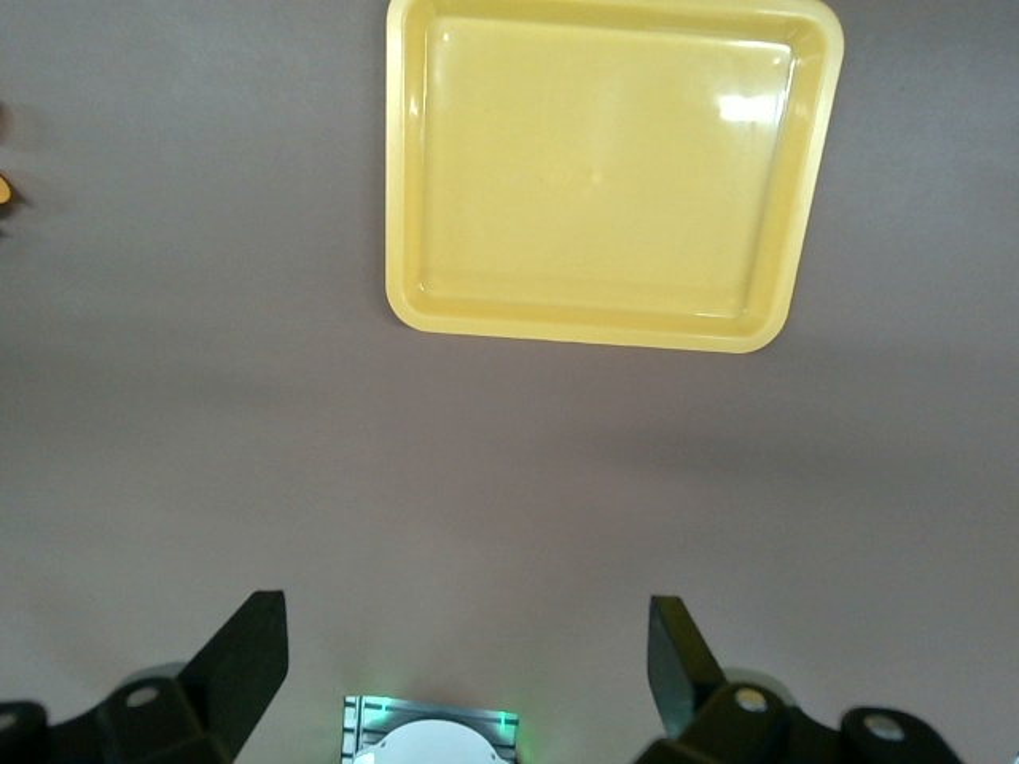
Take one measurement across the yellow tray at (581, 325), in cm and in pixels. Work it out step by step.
Actual span ≈ 33.5 cm
Opposite edges: (386, 176), (817, 176)
Span in pixels = 817 - 386 = 431 px
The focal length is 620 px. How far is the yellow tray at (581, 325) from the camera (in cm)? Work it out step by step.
Depth = focal length × actual span / span in pixels = 620 × 33.5 / 431 = 48.2 cm
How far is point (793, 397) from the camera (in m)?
0.560
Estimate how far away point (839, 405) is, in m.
0.562
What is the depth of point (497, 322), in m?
0.515
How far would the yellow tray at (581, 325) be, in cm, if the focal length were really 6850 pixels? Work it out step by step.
Depth = focal length × actual span / span in pixels = 6850 × 33.5 / 431 = 532.4 cm
